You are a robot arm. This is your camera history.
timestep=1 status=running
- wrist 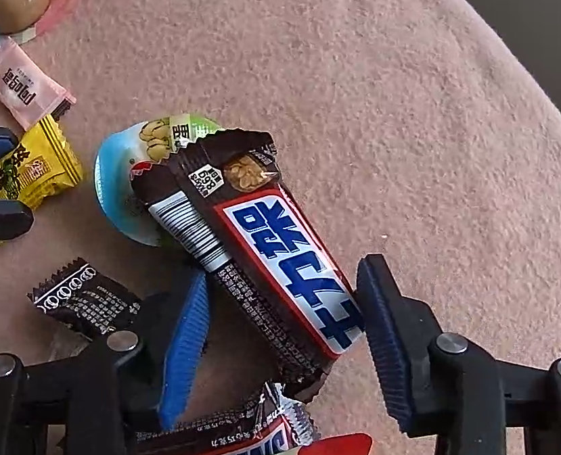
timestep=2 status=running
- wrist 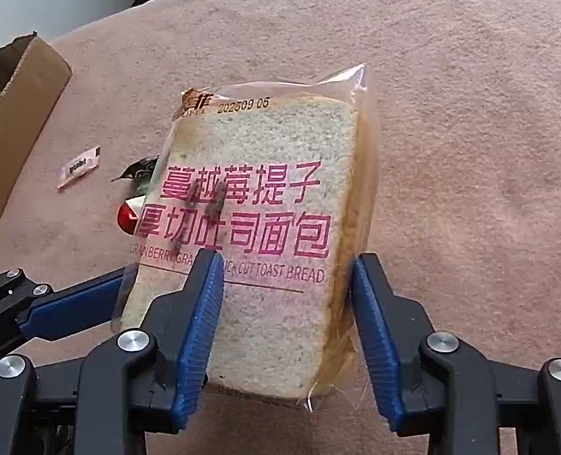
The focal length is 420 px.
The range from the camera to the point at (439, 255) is 16.9 centimeters.
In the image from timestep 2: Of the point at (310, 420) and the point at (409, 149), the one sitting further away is the point at (409, 149).
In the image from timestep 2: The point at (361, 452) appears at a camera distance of 15.2 centimeters.
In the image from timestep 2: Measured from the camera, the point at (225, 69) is 27.6 centimeters away.
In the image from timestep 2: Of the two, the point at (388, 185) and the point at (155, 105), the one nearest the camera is the point at (388, 185).
